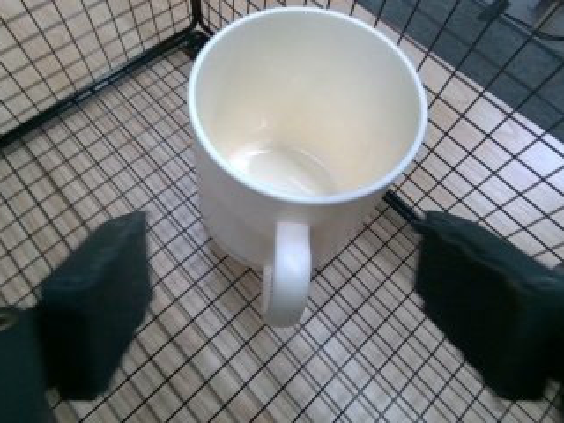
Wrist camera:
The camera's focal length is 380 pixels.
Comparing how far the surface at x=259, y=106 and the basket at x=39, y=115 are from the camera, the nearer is the surface at x=259, y=106.
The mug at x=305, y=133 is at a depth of 198 mm.
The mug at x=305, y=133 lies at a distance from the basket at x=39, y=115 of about 160 mm.
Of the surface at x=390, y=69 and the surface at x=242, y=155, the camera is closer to the surface at x=390, y=69.
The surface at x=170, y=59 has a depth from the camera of 251 mm.
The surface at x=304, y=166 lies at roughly 203 mm from the camera.
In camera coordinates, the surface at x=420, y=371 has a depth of 189 mm.
